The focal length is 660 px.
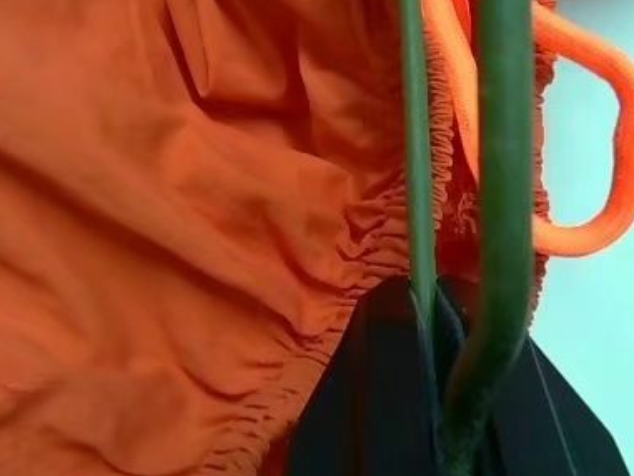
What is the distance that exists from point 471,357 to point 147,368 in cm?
6.0

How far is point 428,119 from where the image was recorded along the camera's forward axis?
0.097 meters

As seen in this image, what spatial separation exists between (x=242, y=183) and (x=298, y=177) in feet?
0.036

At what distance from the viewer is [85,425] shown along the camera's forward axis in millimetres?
95

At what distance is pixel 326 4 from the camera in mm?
128

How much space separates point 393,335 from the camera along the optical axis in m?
0.076

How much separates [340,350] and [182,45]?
0.094 meters

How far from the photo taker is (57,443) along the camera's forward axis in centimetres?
9.5

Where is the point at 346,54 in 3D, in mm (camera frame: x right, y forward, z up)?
(6, 127, 36)

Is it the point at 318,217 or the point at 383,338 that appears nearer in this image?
the point at 383,338

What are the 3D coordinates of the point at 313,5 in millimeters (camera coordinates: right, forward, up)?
(-1, 128, 46)

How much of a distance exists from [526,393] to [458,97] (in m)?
0.047

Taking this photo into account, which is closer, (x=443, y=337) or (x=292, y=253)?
(x=443, y=337)

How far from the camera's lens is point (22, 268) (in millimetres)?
110

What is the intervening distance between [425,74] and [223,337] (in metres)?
0.054

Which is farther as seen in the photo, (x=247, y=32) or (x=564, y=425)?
(x=247, y=32)

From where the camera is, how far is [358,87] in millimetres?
126

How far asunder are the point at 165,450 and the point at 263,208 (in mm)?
45

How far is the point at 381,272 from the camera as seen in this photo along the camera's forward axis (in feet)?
0.353

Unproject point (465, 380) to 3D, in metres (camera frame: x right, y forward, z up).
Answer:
(0.015, 0.064, -0.014)

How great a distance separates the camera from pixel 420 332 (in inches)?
3.04
